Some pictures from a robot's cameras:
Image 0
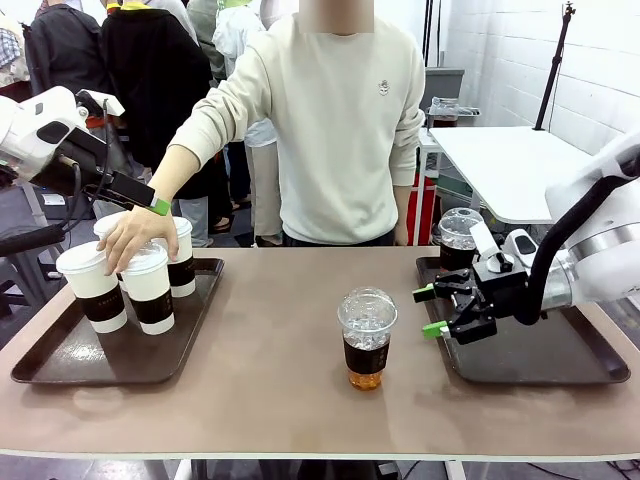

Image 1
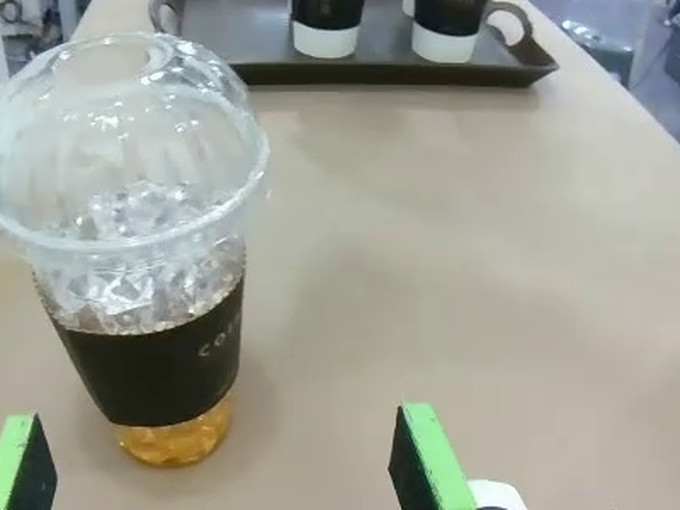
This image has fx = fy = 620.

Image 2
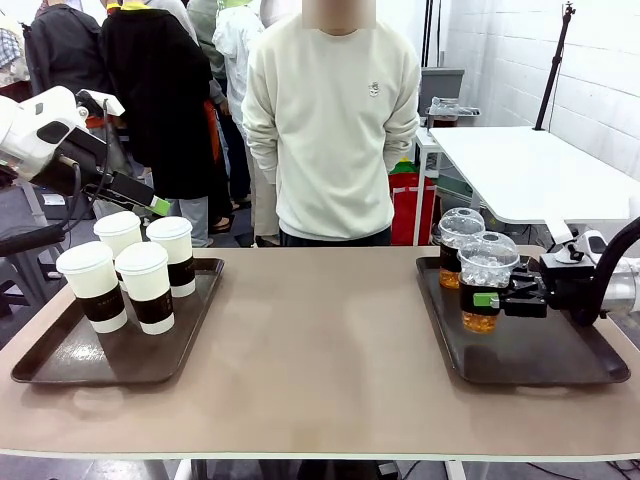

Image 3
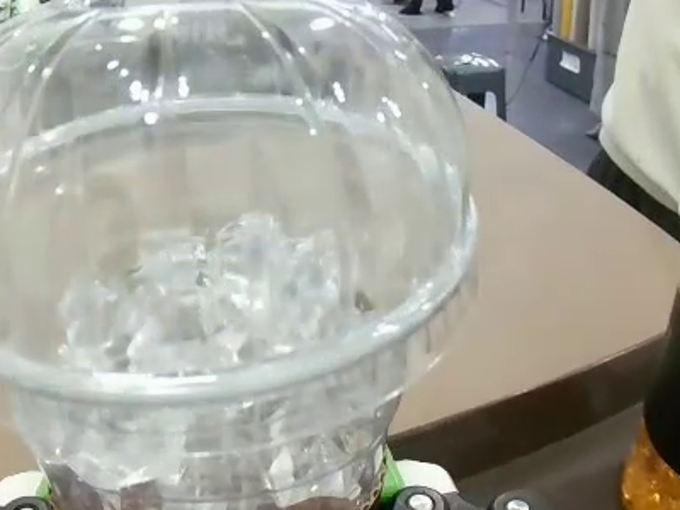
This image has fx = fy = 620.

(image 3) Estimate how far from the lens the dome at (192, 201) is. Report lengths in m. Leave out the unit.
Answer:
0.080
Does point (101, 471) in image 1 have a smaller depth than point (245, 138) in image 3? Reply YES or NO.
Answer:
NO.
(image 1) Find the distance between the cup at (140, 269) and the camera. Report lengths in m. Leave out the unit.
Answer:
0.162
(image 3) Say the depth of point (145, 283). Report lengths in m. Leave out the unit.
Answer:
0.077
